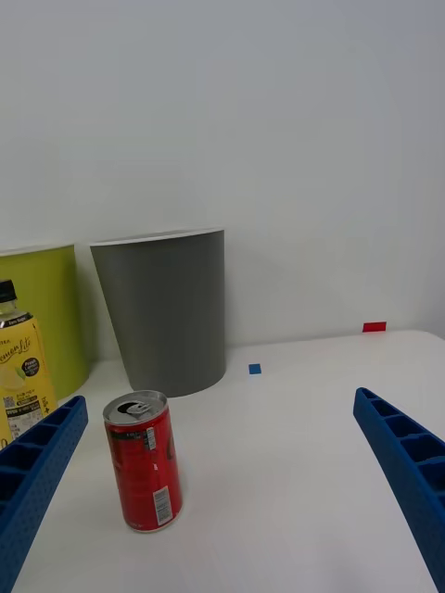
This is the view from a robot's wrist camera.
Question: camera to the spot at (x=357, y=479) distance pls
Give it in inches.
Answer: 13.2 in

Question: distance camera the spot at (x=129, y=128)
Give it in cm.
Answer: 59.5 cm

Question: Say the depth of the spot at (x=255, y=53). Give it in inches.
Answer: 22.4 in

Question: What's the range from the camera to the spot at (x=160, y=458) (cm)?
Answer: 28.8 cm

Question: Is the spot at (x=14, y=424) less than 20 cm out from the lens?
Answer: no

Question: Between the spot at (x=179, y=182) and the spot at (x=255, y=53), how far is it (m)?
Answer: 0.234 m

